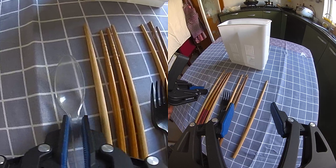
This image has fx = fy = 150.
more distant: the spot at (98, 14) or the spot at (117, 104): the spot at (98, 14)
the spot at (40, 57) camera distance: 0.14 metres
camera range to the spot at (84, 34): 0.15 metres
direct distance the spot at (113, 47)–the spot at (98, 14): 0.05 metres
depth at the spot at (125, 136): 0.13 metres
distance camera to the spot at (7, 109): 0.12 metres
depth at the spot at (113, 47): 0.15 metres
